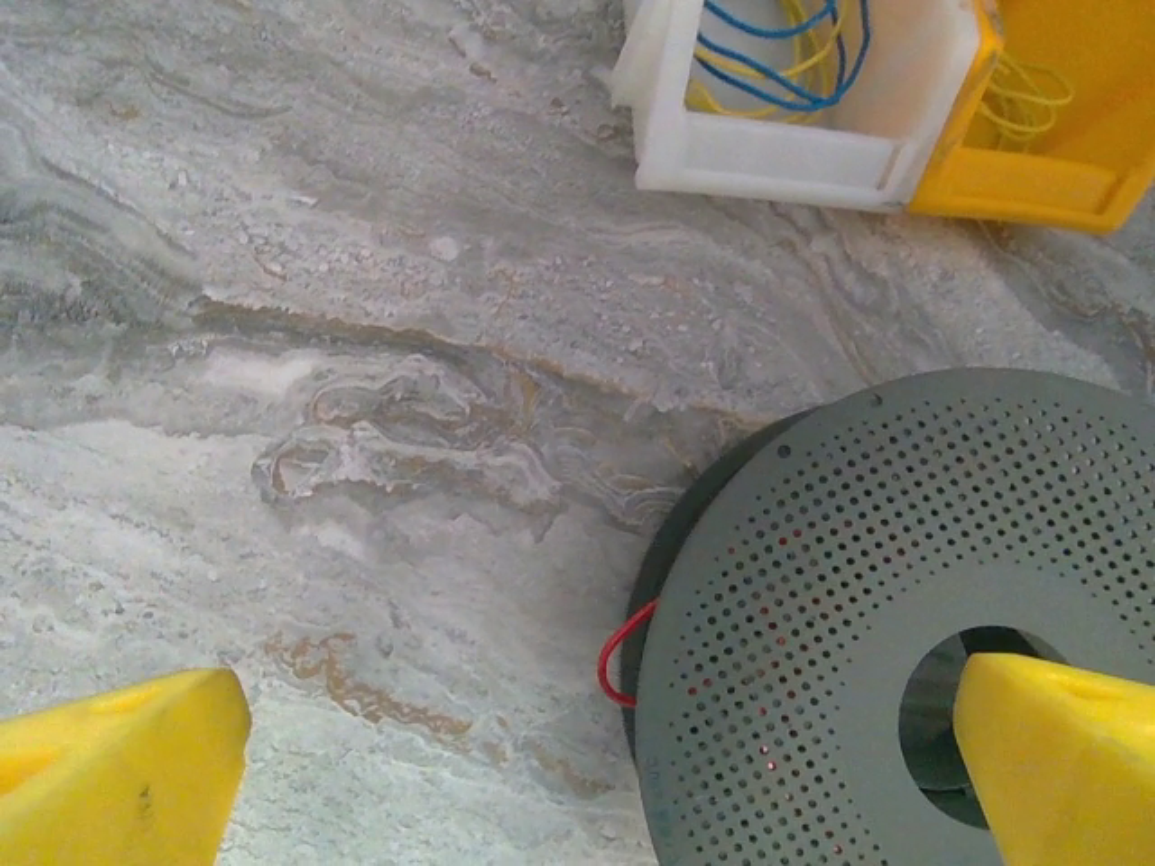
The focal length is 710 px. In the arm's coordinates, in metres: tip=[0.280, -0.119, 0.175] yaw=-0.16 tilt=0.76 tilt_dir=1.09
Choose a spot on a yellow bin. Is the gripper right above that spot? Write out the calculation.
Yellow bin: at (1085, 172)
Spot straight below the gripper: (465, 656)
Offset right in the image ≈ 0.259 m
Offset up in the image ≈ 0.203 m
Image right, in the arm's axes = (cos(yaw), sin(yaw)) = (cos(-0.16), sin(-0.16)) = (0.987, -0.159)
Image up, in the arm's axes = (-sin(yaw), cos(yaw)) = (0.159, 0.987)
Move = offset right × image right + offset up × image up = 0.259 × (0.987, -0.159) + 0.203 × (0.159, 0.987) = (0.288, 0.159) m
Target = tip + move = (0.280, -0.119) + (0.288, 0.159) = (0.568, 0.040) m
Length of the move = √(0.288² + 0.159²) = 0.329 m
Lined up (within 0.02 m)? 0.329 ≥ 0.02, so no
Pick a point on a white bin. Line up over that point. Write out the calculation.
White bin: at (863, 157)
Spot straight below the gripper: (465, 656)
Offset right in the image ≈ 0.146 m
Offset up in the image ≈ 0.191 m
Image right, in the arm's axes = (cos(yaw), sin(yaw)) = (cos(-0.16), sin(-0.16)) = (0.987, -0.159)
Image up, in the arm's axes = (-sin(yaw), cos(yaw)) = (0.159, 0.987)
Move = offset right × image right + offset up × image up = 0.146 × (0.987, -0.159) + 0.191 × (0.159, 0.987) = (0.174, 0.165) m
Target = tip + move = (0.280, -0.119) + (0.174, 0.165) = (0.454, 0.046) m
Length of the move = √(0.174² + 0.165²) = 0.240 m
Lined up before moving (within 0.02 m)? 0.240 ≥ 0.02, so no
